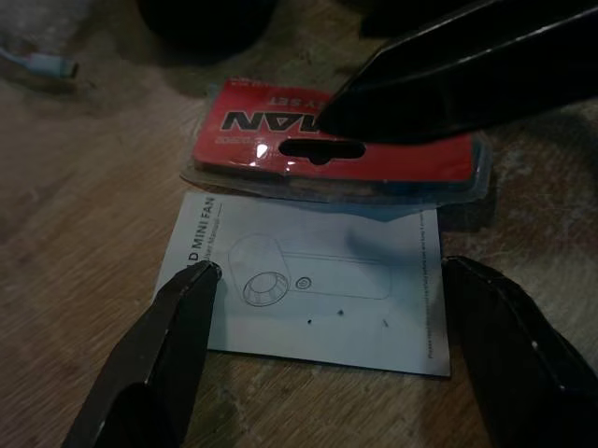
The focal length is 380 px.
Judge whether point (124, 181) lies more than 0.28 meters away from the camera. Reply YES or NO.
NO
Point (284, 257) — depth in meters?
approximately 0.116 meters
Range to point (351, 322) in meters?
approximately 0.105 meters
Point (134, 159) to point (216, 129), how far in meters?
approximately 0.035 meters
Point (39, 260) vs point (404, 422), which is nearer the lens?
point (404, 422)
